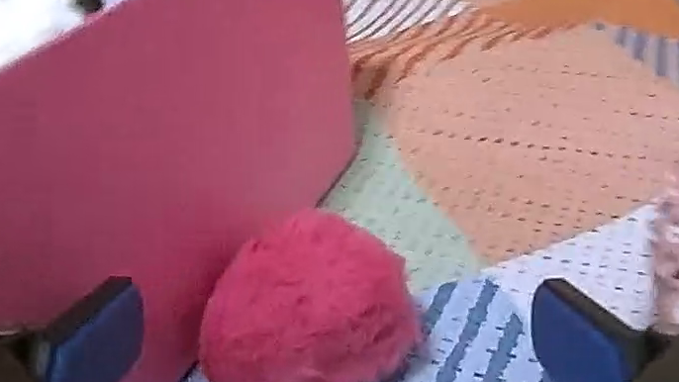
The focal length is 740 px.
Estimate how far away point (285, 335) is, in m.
0.172
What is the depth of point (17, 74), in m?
0.133
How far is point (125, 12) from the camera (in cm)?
16.2
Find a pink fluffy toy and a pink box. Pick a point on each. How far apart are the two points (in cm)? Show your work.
Pink fluffy toy: at (313, 317), depth ≈ 17.2 cm
Pink box: at (137, 146), depth ≈ 17.0 cm
Gap across the image ≈ 5.8 cm
Depth gap = 17.2 - 17.0 = 0.2 cm
Straight-line distance = sqrt(gap across the image^2 + depth gap^2) = sqrt(5.8^2 + 0.2^2) = 5.8 cm
